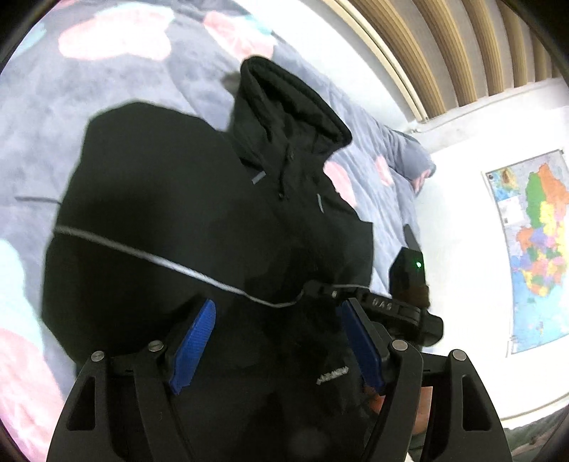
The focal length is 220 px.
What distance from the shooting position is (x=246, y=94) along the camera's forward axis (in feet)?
0.982

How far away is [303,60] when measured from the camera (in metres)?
0.506

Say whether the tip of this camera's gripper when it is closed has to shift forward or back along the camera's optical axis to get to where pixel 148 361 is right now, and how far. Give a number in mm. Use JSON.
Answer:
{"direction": "back", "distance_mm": 70}

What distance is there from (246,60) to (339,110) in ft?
1.475

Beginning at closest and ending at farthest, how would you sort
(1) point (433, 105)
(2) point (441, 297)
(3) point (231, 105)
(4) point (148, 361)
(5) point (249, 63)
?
1. (4) point (148, 361)
2. (5) point (249, 63)
3. (3) point (231, 105)
4. (1) point (433, 105)
5. (2) point (441, 297)

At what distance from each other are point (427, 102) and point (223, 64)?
857 millimetres

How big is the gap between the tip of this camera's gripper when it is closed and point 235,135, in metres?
0.239

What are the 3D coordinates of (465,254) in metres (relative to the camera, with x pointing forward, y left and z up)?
(0.761, -0.869, -0.062)

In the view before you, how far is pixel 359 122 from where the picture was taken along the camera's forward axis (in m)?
0.667

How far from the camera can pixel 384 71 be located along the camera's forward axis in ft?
1.865

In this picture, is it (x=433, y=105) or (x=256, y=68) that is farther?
(x=433, y=105)

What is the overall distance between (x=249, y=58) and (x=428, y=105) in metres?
0.870

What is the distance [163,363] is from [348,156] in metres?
0.622

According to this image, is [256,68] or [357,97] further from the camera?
[357,97]

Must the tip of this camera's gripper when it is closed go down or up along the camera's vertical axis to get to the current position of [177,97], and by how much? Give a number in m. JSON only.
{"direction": "up", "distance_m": 0.240}

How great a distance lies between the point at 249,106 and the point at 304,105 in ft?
0.373

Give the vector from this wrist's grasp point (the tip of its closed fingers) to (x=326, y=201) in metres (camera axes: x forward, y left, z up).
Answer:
(0.259, -0.083, 0.107)

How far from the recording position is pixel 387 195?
72.2 centimetres

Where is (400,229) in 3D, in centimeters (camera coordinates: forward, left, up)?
(74.0, -44.8, 4.4)

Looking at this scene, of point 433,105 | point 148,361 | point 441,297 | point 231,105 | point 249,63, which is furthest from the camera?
point 441,297

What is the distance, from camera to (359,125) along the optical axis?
66.8 centimetres

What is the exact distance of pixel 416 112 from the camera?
0.715 m

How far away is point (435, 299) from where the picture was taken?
33.36 inches

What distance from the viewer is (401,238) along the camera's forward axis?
0.735 meters

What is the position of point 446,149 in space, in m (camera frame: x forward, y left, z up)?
(0.734, -0.764, 0.422)

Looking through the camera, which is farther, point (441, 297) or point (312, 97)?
point (441, 297)

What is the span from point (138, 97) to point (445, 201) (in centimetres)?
120.3
